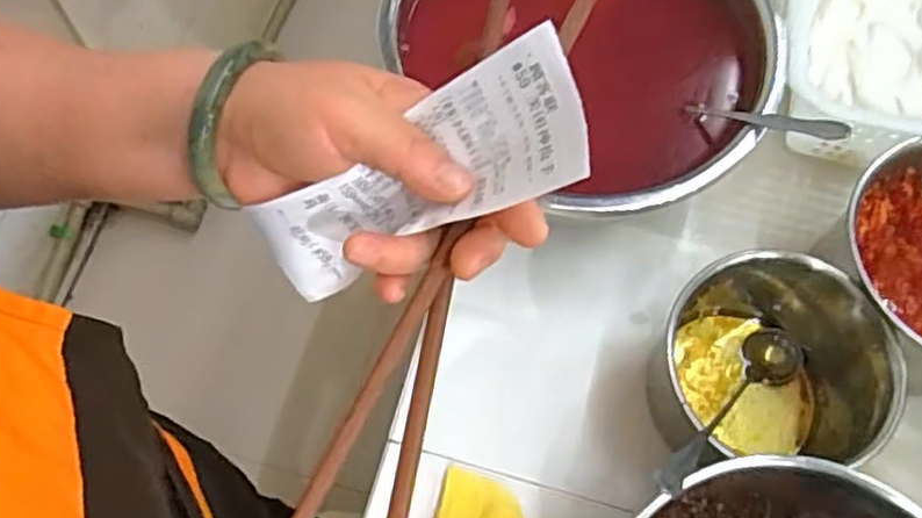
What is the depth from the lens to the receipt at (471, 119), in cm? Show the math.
Opposite edges: (277, 265), (579, 92)
Actual size across the view ≈ 13.5 cm
Apparent size = sqrt((579 - 277)^2 + (265 - 92)^2) = 348 px
Focal length ≈ 790 px
Distance from the camera = focal length * actual size / apparent size = 790 * 13.5 / 348 = 30.6 cm
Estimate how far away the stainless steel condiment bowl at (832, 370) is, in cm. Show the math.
Opposite edges: (647, 367), (906, 369)
Actual size across the view ≈ 17.1 cm
Apparent size = sqrt((906 - 647)^2 + (369 - 367)^2) = 259 px
Distance from the camera = focal length * actual size / apparent size = 790 * 17.1 / 259 = 52.2 cm
